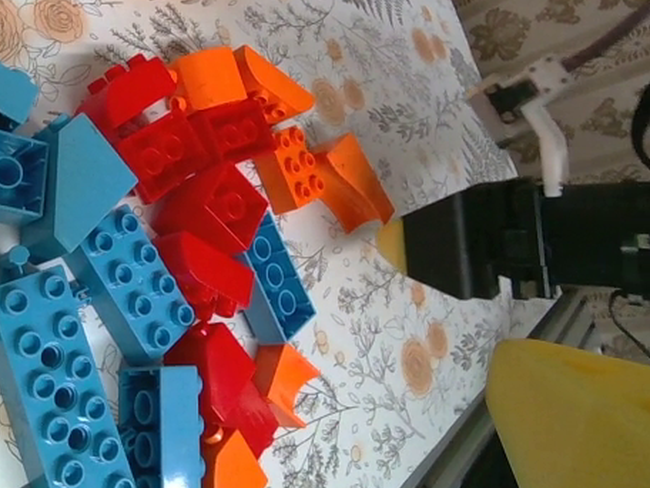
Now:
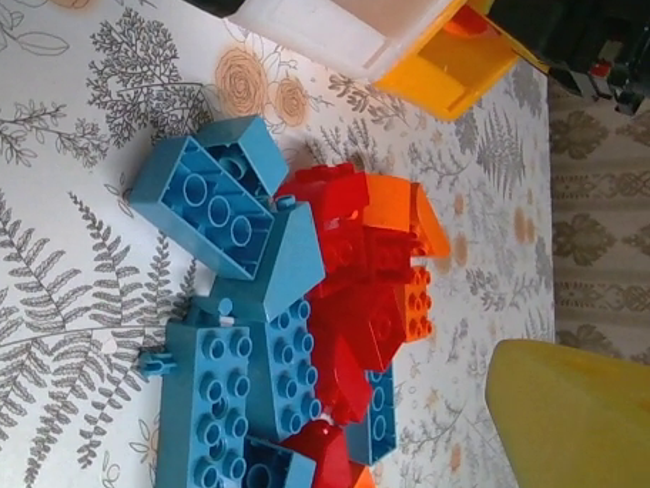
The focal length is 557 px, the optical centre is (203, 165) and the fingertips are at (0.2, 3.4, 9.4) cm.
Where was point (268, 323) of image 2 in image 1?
[84, 252]
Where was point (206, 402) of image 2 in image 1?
[27, 358]
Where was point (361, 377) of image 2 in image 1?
[234, 263]
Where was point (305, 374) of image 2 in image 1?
[159, 285]
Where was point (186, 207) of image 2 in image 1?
out of view
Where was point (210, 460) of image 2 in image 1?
[59, 411]
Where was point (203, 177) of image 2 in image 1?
out of view
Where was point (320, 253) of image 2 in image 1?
[121, 159]
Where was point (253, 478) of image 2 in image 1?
[139, 407]
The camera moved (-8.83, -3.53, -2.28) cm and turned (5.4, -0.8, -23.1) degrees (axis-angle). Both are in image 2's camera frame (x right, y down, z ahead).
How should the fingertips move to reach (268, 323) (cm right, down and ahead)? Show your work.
In image 1: (84, 252)
Lens distortion: small
Without the rotation = (84, 252) rotated by (-5.4, 0.8, 23.1) degrees = (55, 252)
Parallax in x = 55 - 268 = -213 px
Pixels from centre = 55 - 203 = -148 px
Depth = (focal length * move right - pixels from centre * move ahead) / parallax = (557 * (-8.83) - (-148) * (-2.28)) / (-213) = (-4918.31 - 337.44) / (-213) = -5255.75 / (-213) = 24.7 cm
Right of the camera = (x - centre x) * depth / focal length = (268 - 203) * 24.7 / 557 = 2.9 cm
Down from the camera = (y - centre y) * depth / focal length = (323 - 165) * 24.7 / 557 = 7.0 cm
From the fingertips = (right, down, depth) - fingertips = (2.9, 7.0, 24.7) - (0.2, 3.4, 9.4) = (2.7, 3.6, 15.3) cm
Between the fingers? no
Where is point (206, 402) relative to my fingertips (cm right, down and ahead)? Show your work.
In image 1: (27, 358)
Lens distortion: small
Without the rotation = (27, 358) rotated by (-5.4, 0.8, 23.1) degrees = (-44, 330)
Parallax in x = -44 - 206 = -250 px
Pixels from centre = -44 - 203 = -247 px
Depth = (focal length * move right - pixels from centre * move ahead) / parallax = (557 * (-8.83) - (-247) * (-2.28)) / (-250) = (-4918.31 - 563.16) / (-250) = -5481.47 / (-250) = 21.9 cm
Right of the camera = (x - centre x) * depth / focal length = (206 - 203) * 21.9 / 557 = 0.1 cm
Down from the camera = (y - centre y) * depth / focal length = (402 - 165) * 21.9 / 557 = 9.3 cm
From the fingertips = (right, down, depth) - fingertips = (0.1, 9.3, 21.9) - (0.2, 3.4, 9.4) = (-0.1, 5.9, 12.5) cm
Between the fingers? no
